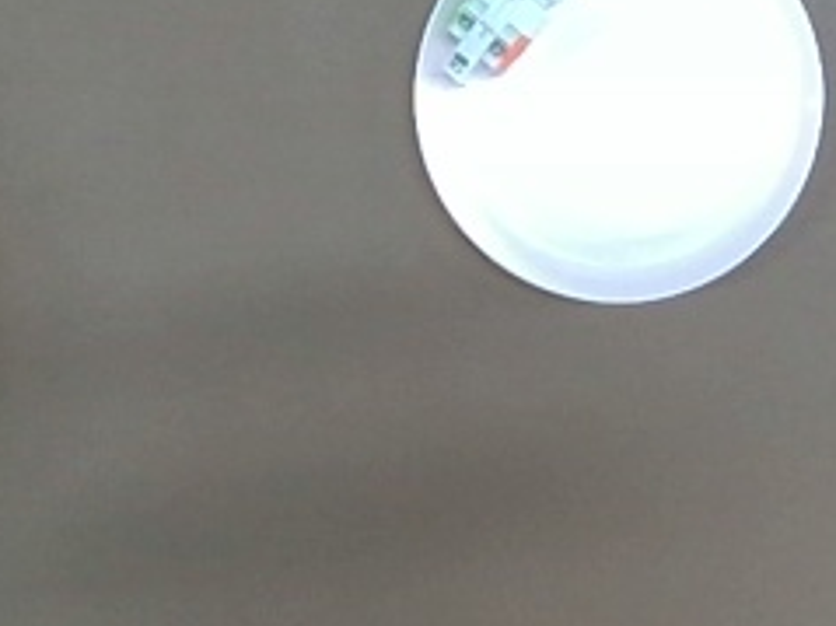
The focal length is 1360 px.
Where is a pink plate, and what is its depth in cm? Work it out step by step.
Position in the image: (659, 166)
Edge pixels: (414, 97), (823, 97)
Size in the image = 823 − 414 = 409 px
Real size ≈ 18.5 cm
Depth = focal length × real size ÷ size in the image = 1360 × 18.5 ÷ 409 = 61.5 cm
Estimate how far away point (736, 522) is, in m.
0.656
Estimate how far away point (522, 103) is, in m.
0.625
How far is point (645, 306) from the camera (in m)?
0.640
